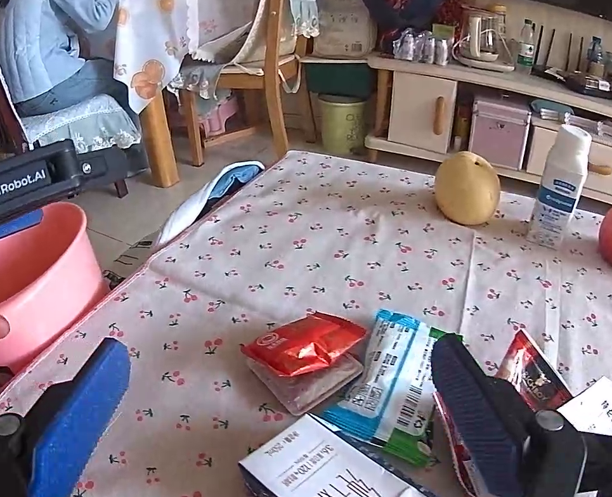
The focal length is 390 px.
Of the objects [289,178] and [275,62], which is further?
[275,62]

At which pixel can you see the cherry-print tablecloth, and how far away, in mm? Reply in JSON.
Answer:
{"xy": [313, 245], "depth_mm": 405}

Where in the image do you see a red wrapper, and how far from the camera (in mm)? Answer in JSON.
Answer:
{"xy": [532, 375], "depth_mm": 240}

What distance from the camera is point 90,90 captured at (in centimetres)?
115.3

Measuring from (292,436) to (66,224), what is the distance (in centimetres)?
36.0

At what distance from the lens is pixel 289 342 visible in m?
0.26

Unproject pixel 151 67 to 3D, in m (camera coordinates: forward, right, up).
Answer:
(1.201, -0.544, 0.641)

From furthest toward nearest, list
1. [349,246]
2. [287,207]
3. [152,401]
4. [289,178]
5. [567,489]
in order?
[289,178]
[287,207]
[349,246]
[152,401]
[567,489]

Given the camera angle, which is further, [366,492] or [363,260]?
[363,260]

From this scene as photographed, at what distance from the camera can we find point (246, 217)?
451mm

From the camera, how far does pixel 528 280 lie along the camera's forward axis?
0.35 m

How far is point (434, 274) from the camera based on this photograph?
0.36 metres

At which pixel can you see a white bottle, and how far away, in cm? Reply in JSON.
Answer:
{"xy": [560, 188], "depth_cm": 34.8}

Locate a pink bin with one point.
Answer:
(40,271)

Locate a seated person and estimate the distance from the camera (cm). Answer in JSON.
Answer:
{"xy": [53, 17], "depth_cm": 93.5}

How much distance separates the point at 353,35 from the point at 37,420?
5.433 ft

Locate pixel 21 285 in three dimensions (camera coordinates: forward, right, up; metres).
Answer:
(0.410, -0.370, -0.053)

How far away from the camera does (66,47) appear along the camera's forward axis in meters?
1.06

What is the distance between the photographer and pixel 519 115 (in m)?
1.17

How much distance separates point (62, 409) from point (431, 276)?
341 millimetres

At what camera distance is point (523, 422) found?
7.1 cm

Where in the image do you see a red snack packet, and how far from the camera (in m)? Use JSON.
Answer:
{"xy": [304, 340], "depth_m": 0.266}

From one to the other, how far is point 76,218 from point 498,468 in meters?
0.44
